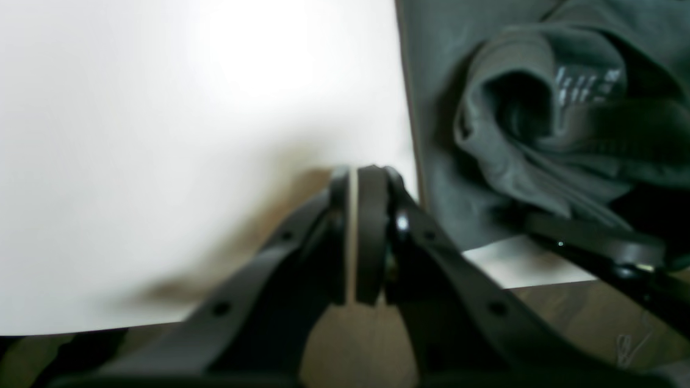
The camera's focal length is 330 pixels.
**Roughly how far is the spot at pixel x=279, y=249 from the spot at pixel x=183, y=8 in the actual scene? Don't use digits.**
one hundred twenty-one millimetres

**Of the spot at pixel x=586, y=151 and the spot at pixel x=47, y=138, which sits deeper in the scene?**
the spot at pixel x=586, y=151

**Tell me the distance from the viewpoint to the spot at pixel x=10, y=13. Don't use digits.**
one hundred thirty-six millimetres

